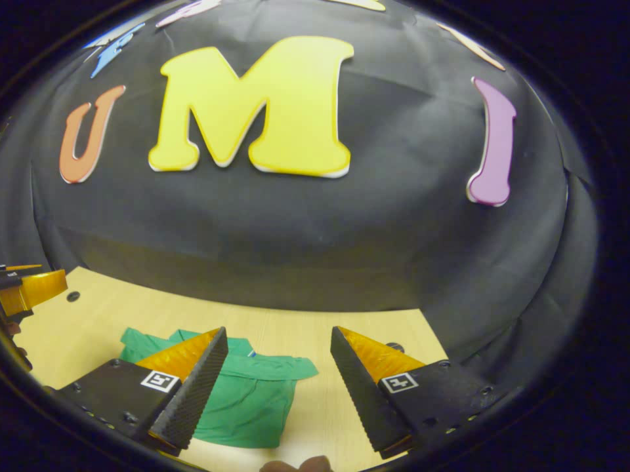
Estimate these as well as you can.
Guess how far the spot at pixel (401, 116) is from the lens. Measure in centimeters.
34.3 cm from the camera.
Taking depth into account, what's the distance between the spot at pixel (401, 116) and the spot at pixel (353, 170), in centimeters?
Estimated: 18.4 cm.
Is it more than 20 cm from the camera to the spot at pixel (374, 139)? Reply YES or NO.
YES
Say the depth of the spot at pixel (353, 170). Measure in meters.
Somewhere near 0.411 m.
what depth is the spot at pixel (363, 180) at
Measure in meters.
It's roughly 0.418 m from the lens.
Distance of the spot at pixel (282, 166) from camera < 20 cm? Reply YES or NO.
NO
